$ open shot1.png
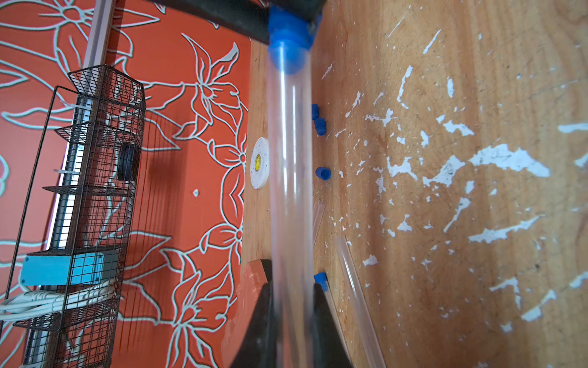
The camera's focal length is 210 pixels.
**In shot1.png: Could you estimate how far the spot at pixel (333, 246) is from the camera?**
About 26.6 cm

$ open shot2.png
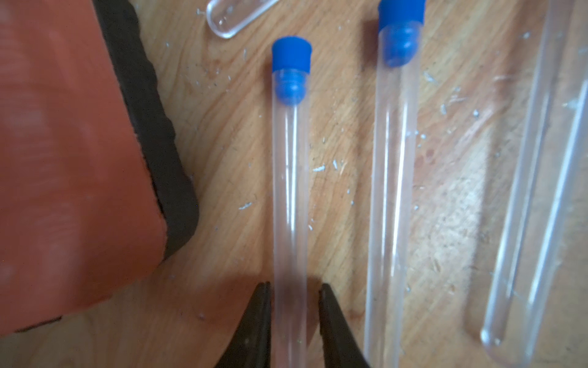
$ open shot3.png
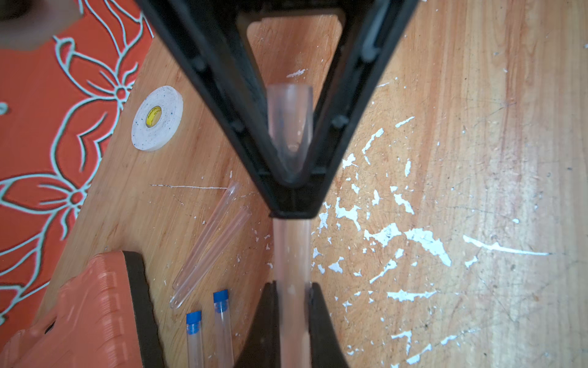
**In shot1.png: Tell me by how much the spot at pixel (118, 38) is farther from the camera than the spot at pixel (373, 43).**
About 32.5 cm

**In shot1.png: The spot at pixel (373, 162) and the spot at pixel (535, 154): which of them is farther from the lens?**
The spot at pixel (373, 162)

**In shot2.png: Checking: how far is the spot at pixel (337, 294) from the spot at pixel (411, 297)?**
About 3.2 cm

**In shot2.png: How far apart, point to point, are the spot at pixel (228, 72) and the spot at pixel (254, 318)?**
About 9.9 cm

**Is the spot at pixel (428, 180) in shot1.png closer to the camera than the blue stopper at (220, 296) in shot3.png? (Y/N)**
Y

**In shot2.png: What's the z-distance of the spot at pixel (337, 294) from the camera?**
About 9.6 cm

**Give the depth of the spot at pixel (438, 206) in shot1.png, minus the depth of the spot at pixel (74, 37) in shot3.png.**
-23.9 cm

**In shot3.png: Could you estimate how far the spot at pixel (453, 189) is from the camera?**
About 18.2 cm

